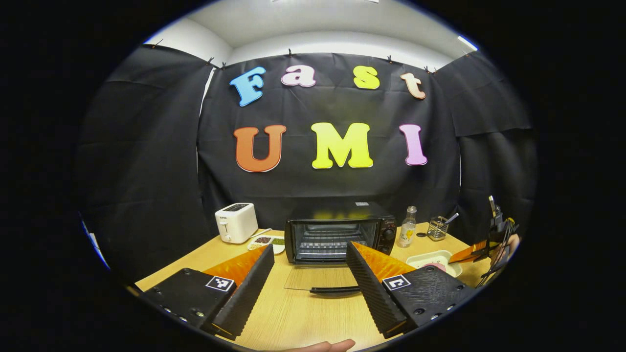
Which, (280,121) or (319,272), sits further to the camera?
(280,121)

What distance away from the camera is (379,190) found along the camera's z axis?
843 mm

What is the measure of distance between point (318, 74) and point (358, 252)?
116.5cm

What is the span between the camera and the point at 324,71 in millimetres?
852

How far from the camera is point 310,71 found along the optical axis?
846mm

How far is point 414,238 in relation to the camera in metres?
0.546

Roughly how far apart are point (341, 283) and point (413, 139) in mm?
971

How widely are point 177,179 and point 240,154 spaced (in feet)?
1.459

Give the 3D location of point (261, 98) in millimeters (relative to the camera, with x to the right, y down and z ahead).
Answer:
(-329, -599, 857)

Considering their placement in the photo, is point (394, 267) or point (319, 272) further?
point (319, 272)

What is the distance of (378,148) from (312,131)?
414 millimetres

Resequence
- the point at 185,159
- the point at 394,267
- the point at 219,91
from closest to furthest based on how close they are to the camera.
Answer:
the point at 394,267 → the point at 185,159 → the point at 219,91

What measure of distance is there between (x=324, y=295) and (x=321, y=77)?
125.6cm

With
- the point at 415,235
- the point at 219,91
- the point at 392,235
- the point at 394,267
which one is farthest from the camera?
the point at 219,91

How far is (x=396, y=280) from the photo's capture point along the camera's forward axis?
61 mm

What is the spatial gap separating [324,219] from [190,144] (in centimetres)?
94.8

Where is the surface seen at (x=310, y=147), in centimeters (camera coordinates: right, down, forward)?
(-0.9, -20.9, 88.7)

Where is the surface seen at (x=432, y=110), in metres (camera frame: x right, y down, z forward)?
(0.891, -0.577, 0.789)

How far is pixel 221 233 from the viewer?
56.8cm

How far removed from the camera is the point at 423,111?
80.3cm

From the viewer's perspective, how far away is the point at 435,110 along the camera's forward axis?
0.787 metres

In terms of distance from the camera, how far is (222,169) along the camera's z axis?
0.858 m

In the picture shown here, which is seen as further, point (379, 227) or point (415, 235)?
point (415, 235)
